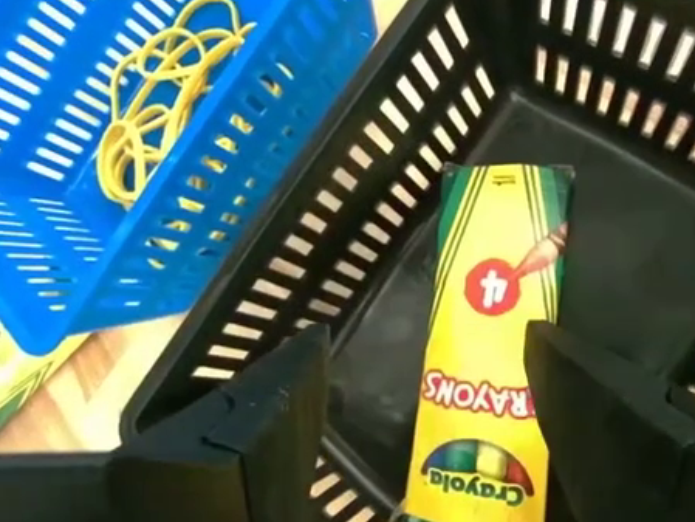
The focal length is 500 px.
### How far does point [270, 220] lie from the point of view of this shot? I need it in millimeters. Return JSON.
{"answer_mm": 123}

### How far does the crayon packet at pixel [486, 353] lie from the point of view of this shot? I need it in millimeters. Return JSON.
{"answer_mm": 126}

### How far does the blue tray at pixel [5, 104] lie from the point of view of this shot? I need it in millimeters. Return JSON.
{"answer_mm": 196}

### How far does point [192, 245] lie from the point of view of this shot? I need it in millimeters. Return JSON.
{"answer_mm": 161}

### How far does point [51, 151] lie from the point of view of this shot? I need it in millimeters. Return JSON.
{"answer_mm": 215}

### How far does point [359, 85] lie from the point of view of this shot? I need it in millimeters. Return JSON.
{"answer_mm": 119}

